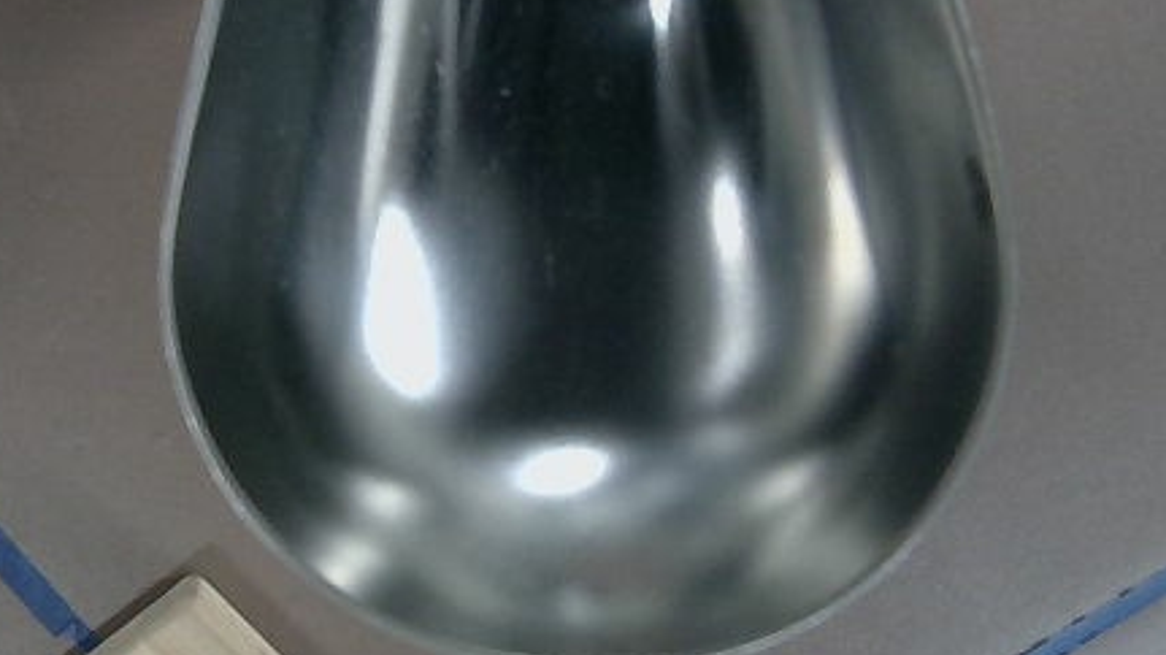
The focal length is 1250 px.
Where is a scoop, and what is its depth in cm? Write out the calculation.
Position in the image: (583, 269)
Edges: (188, 411), (972, 411)
Span in pixels = 972 - 188 = 784 px
Real span ≈ 7.9 cm
Distance from the camera = focal length · real span / span in pixels = 1250 · 7.9 / 784 = 12.6 cm
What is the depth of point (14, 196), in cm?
33.1
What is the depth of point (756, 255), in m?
0.118
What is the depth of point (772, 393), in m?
0.119
